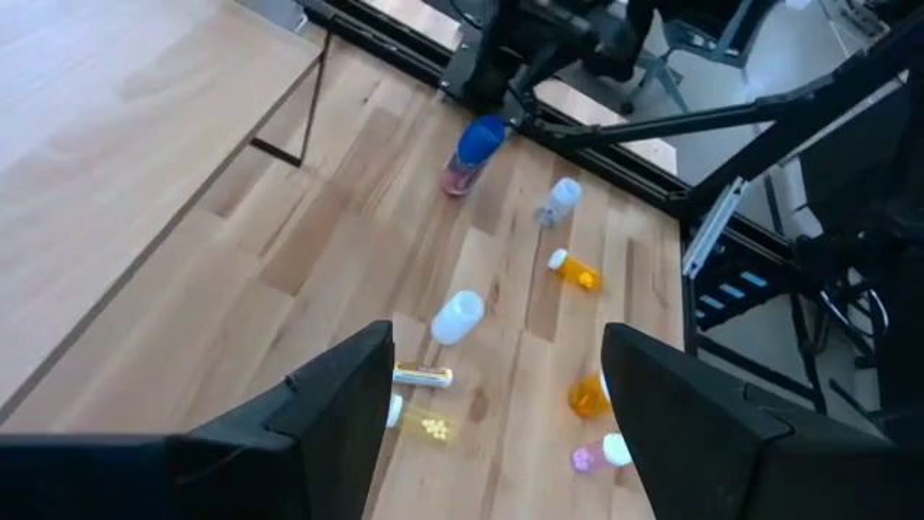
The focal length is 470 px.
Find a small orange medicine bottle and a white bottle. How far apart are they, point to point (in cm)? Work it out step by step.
Small orange medicine bottle: pixel (566, 265), depth ≈ 56.5 cm
White bottle: pixel (563, 200), depth ≈ 57.1 cm
Difference in the image plane ≈ 7.9 cm
Depth difference = 57.1 − 56.5 = 0.6 cm
Total distance = √(difference in the image plane² + depth difference²) = √(7.9² + 0.6²) = 7.9 cm
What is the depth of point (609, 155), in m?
0.710
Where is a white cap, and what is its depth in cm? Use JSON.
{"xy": [459, 315], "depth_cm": 42.4}
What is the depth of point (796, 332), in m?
2.137
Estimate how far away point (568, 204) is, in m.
0.574
